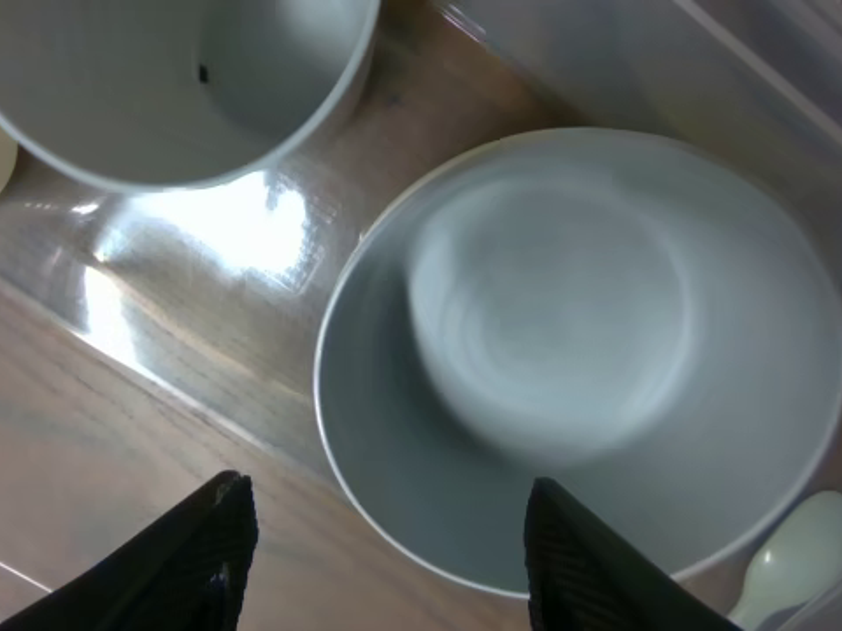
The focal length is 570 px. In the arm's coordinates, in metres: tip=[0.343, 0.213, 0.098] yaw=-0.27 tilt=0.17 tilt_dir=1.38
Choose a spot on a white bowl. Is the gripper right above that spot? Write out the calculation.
White bowl: at (585, 330)
Where the gripper would land: (387, 353)
Gap right in the image ≈ 0.068 m
Gap up in the image ≈ 0.002 m
Image right, in the arm's axes = (cos(yaw), sin(yaw)) = (cos(-0.27), sin(-0.27)) = (0.964, -0.267)
Image up, in the arm's axes = (-sin(yaw), cos(yaw)) = (0.267, 0.964)
Move = gap right · image right + gap up · image up = 0.068 · (0.964, -0.267) + 0.002 · (0.267, 0.964) = (0.066, -0.016) m
Target = tip + move = (0.343, 0.213) + (0.066, -0.016) = (0.409, 0.197) m
Distance to move = √(0.066² + (-0.016)²) = 0.068 m
Lined up (within 0.02 m)? 0.068 ≥ 0.02, so no
